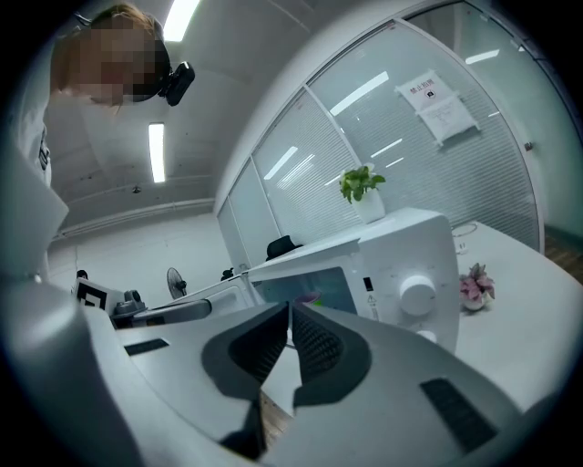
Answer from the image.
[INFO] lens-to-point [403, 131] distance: 0.6 metres.
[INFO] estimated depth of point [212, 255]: 3.0 metres.
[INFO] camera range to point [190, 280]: 2.6 metres.
